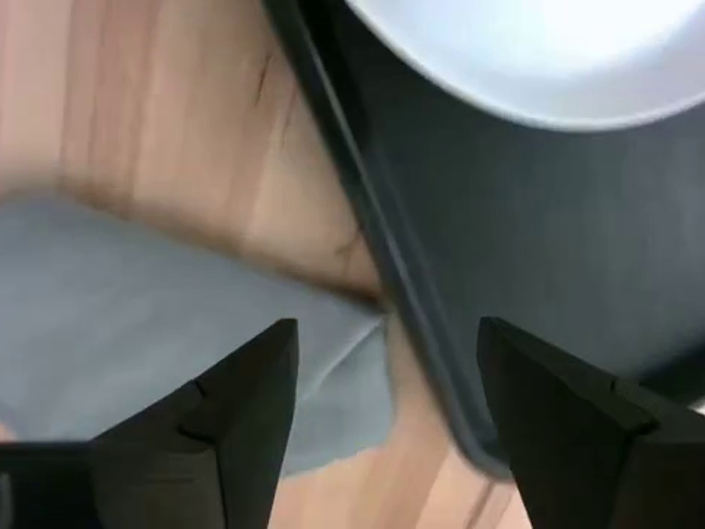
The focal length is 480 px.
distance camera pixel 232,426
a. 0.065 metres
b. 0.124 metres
a
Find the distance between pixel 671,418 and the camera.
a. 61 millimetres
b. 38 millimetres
a
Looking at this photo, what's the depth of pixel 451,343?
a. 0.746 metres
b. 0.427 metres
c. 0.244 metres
c
